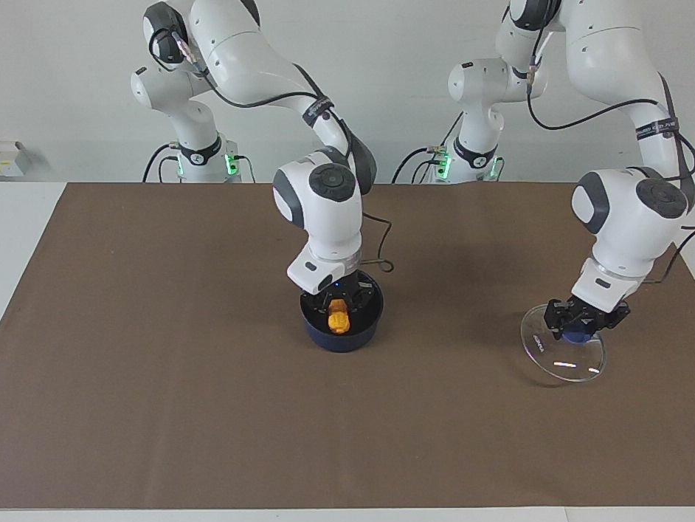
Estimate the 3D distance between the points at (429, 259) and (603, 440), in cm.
50.2
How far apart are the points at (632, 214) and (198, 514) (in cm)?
82.9
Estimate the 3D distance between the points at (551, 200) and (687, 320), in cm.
41.1
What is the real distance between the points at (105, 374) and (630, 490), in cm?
100.4
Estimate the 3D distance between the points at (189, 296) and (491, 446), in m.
0.697
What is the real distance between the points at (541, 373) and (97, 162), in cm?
192.1
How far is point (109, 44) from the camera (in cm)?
156.3
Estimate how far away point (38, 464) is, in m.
0.811
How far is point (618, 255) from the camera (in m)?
0.682
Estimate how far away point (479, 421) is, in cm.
86.6
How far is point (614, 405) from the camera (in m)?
0.889
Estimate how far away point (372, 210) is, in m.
1.192
